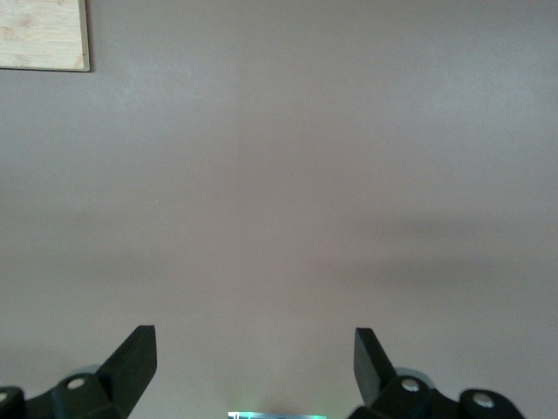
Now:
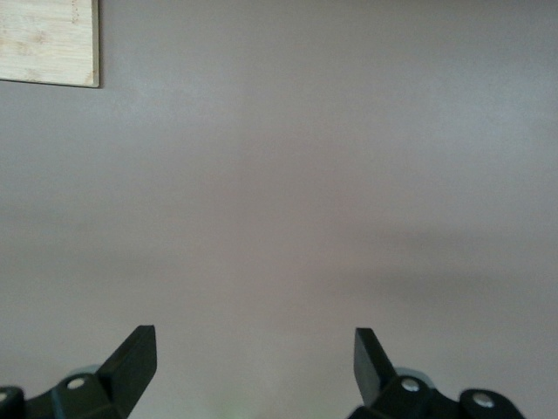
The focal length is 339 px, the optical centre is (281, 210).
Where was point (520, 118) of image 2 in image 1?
[525, 83]
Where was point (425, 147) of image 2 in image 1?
[427, 118]
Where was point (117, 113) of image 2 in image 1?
[110, 97]
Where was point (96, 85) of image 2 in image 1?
[86, 69]
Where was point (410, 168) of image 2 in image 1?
[412, 140]
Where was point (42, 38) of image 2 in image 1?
[28, 22]
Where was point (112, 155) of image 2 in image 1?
[107, 141]
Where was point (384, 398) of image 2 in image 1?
on the gripper
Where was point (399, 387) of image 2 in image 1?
on the gripper
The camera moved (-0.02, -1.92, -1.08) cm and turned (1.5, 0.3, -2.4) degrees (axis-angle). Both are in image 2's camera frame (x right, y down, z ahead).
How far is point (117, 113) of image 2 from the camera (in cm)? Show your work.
Same point in image 1: (110, 97)
Lens distortion: small
With the camera's turn undone = (110, 97) rotated by (-1.5, -0.3, 2.4) degrees = (114, 99)
Shift in y = 99 - 113 = -14 px
Pixels from centre = 99 - 210 = -111 px
Depth = (focal length × move down - pixels from centre × move ahead) / shift = (339 × (-1.92) - (-111) × (-1.08)) / (-14) = (-650.88 - 119.88) / (-14) = -770.76 / (-14) = 55.1 cm
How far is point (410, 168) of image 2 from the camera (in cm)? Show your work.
Same point in image 1: (412, 140)
Lens distortion: small
With the camera's turn undone = (412, 140) rotated by (-1.5, -0.3, 2.4) degrees = (412, 155)
Shift in y = 155 - 168 = -13 px
Pixels from centre = 155 - 210 = -55 px
Depth = (focal length × move down - pixels from centre × move ahead) / shift = (339 × (-1.92) - (-55) × (-1.08)) / (-13) = (-650.88 - 59.4) / (-13) = -710.28 / (-13) = 54.6 cm
